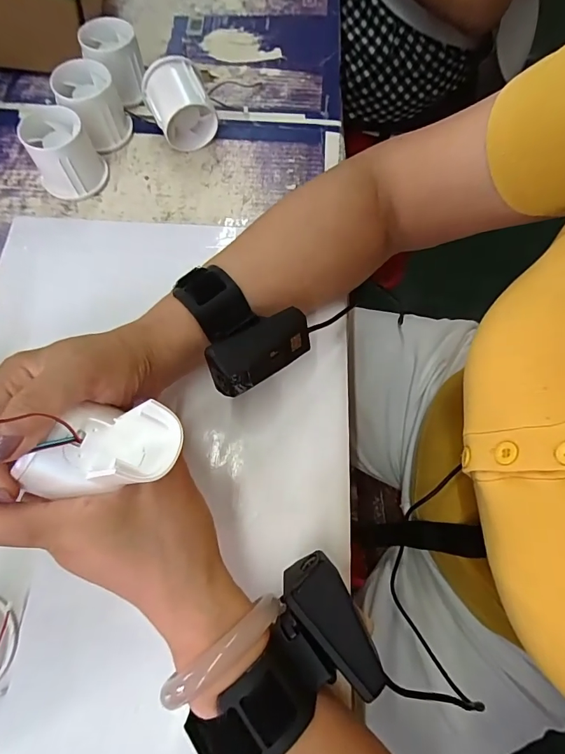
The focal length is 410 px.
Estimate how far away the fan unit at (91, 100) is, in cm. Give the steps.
Edges: (68, 60), (111, 151)
Actual span: about 9.4 cm
Span in the image = sqrt((111 - 68)^2 + (151 - 60)^2) = 101 px
Distance from the camera = focal length * actual span / span in the image = 410 * 9.4 / 101 = 38.2 cm
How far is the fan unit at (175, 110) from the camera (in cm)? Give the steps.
Edges: (157, 59), (201, 148)
Actual span: about 9.2 cm
Span in the image = sqrt((201 - 157)^2 + (148 - 59)^2) = 99 px
Distance from the camera = focal length * actual span / span in the image = 410 * 9.2 / 99 = 38.1 cm
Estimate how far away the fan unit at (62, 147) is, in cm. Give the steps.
Edges: (31, 105), (88, 197)
Actual span: about 9.4 cm
Span in the image = sqrt((88 - 31)^2 + (197 - 105)^2) = 108 px
Distance from the camera = focal length * actual span / span in the image = 410 * 9.4 / 108 = 35.7 cm
